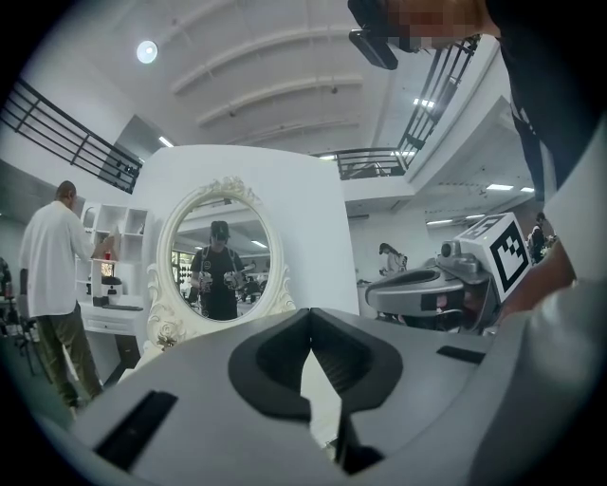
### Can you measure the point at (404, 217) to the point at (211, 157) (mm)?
4585 mm

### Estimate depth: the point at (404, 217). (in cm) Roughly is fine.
365 cm

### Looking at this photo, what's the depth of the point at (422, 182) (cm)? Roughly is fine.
206 cm

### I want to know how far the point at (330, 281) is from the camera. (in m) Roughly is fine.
0.94 m

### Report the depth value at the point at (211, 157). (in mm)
1330 mm

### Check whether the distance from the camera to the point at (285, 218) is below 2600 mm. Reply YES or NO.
YES

